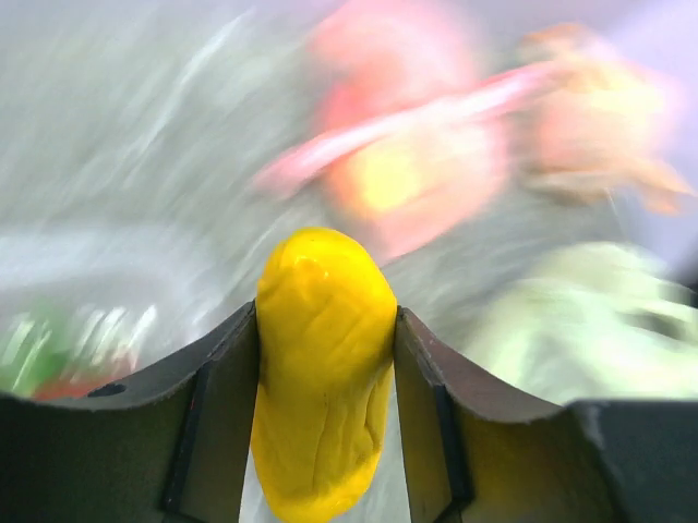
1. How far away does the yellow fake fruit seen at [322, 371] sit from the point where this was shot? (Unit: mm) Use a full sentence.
The range from the camera to the yellow fake fruit seen at [322, 371] is 130 mm.
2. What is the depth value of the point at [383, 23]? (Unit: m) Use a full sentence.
The point at [383, 23] appears at a camera distance of 0.465 m.
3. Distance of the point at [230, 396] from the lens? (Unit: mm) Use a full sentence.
The estimated depth of the point at [230, 396] from the camera is 102 mm.
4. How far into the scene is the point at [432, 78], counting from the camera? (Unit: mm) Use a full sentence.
The depth of the point at [432, 78] is 443 mm.
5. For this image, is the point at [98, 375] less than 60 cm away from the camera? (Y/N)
Y
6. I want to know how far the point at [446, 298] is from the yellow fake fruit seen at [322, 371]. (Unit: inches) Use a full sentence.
The distance of the point at [446, 298] from the yellow fake fruit seen at [322, 371] is about 16.9 in.
